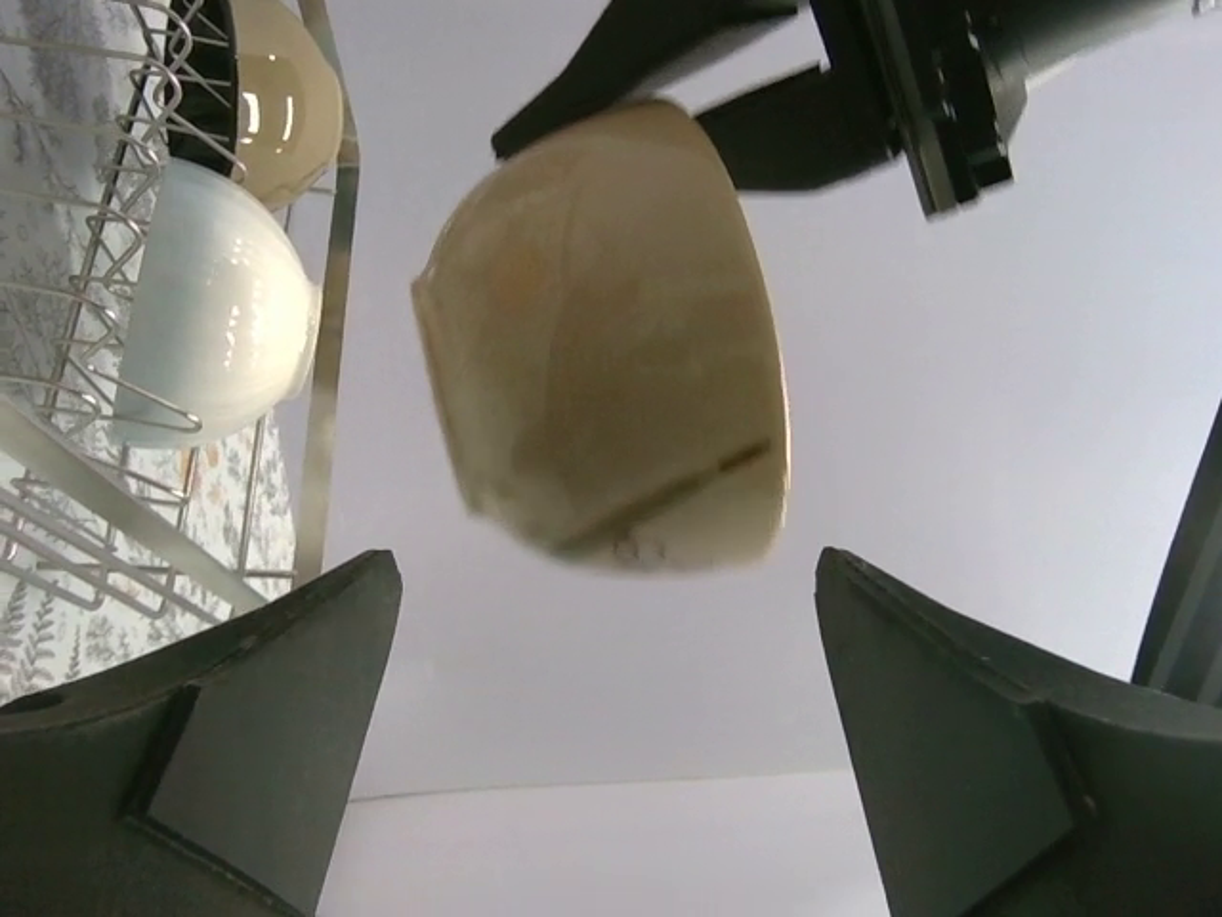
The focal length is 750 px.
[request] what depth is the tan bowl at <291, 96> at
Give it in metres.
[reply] The tan bowl at <291, 96> sits about 0.330 metres away.
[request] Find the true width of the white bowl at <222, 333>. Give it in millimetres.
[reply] Best guess: 73 millimetres.
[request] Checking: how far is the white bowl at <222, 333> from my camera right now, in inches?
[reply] Close to 10.7 inches.
